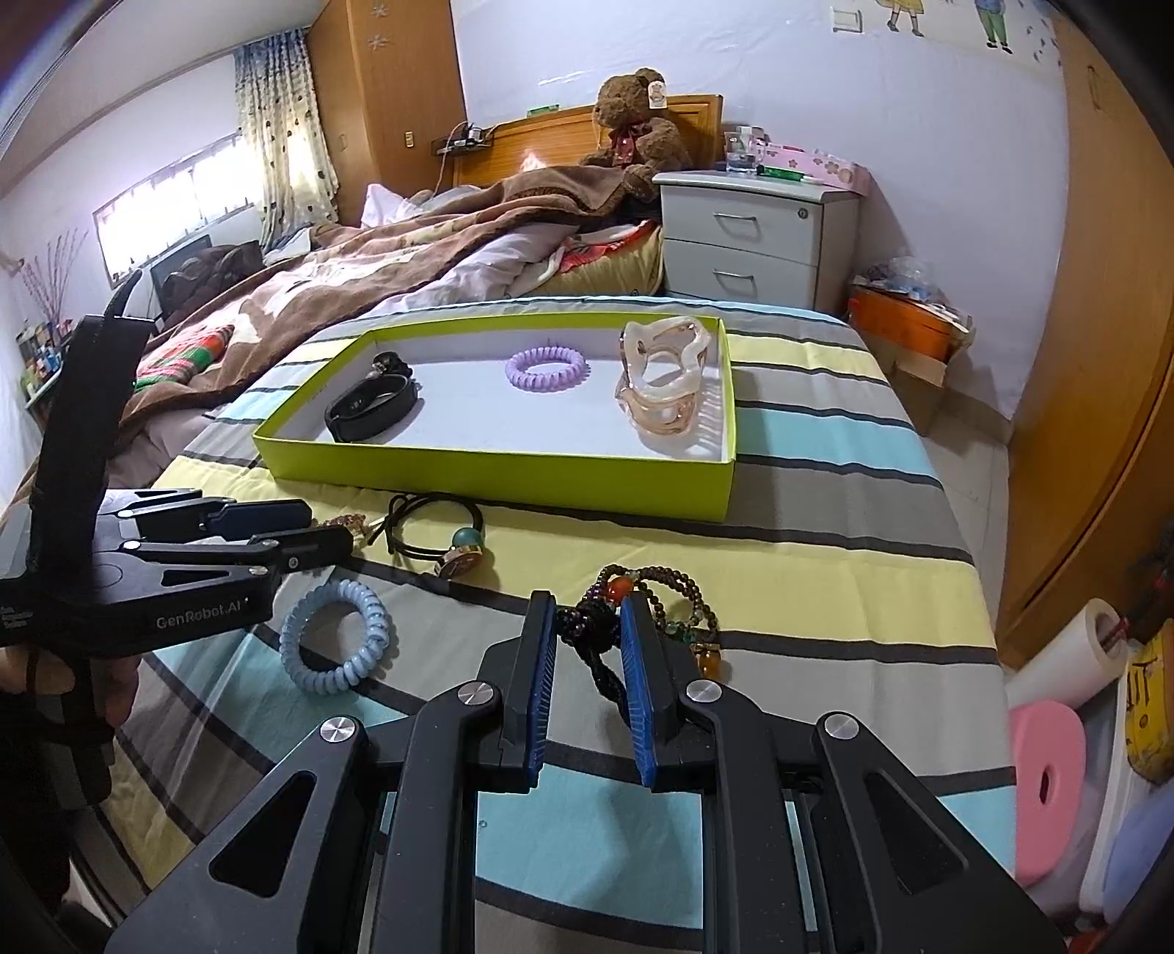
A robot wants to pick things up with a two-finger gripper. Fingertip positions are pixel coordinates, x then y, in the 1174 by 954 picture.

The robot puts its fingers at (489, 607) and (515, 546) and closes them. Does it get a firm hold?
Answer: No

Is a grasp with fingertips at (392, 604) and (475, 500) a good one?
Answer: No

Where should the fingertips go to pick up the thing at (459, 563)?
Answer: [[403, 586], [434, 533]]

